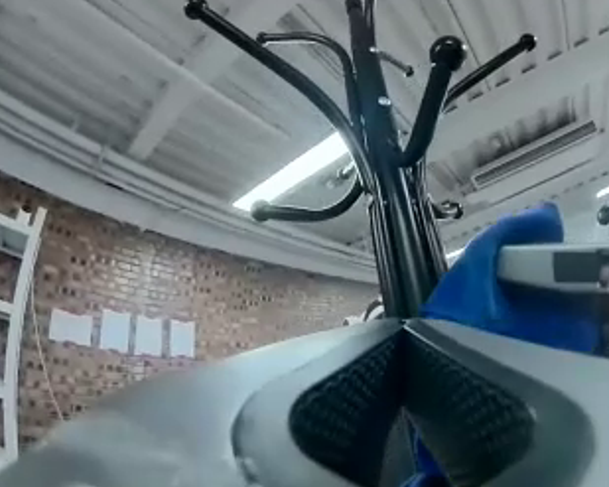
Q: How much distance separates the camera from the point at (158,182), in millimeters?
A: 2455 millimeters
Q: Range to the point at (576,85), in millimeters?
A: 1441 millimeters
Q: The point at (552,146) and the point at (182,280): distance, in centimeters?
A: 373.1 centimeters
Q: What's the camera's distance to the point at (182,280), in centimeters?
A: 284.0 centimeters
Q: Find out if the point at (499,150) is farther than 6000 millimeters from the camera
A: No
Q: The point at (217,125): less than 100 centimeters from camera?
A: No
